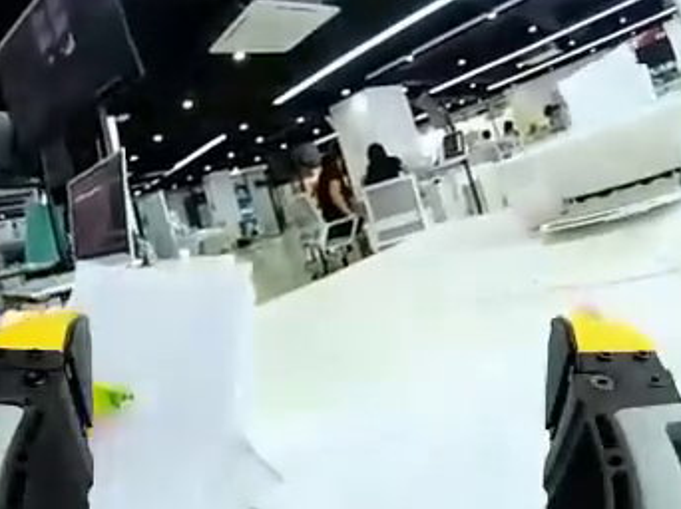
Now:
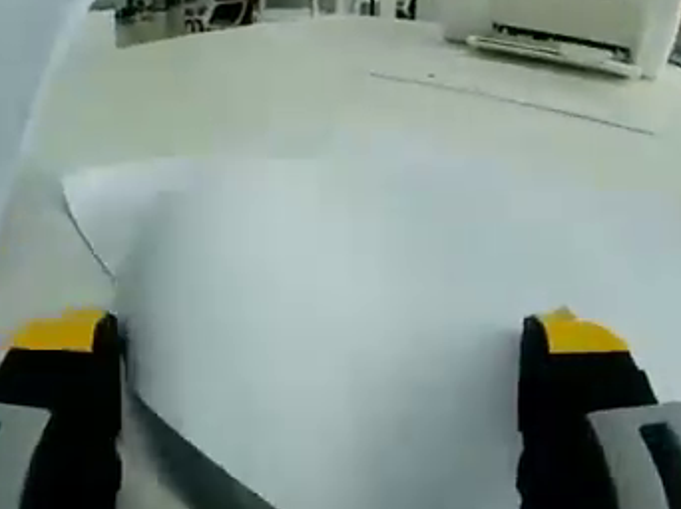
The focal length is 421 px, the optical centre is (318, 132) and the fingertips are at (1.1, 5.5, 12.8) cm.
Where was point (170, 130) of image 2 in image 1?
[320, 383]
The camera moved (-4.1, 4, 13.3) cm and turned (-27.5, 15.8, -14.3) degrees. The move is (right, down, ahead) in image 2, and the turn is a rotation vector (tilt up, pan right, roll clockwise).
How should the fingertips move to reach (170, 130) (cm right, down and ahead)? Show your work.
Same point in image 1: (320, 383)
Lens distortion: too large to triangulate
Estimated depth ≈ 28.7 cm
Right of the camera ≈ -10.5 cm
Down from the camera ≈ -0.2 cm
Offset = (right, down, depth) − fingertips = (-10.5, -0.2, 28.7) − (1.1, 5.5, 12.8) = (-11.6, -5.7, 15.9) cm
Between the fingers? no
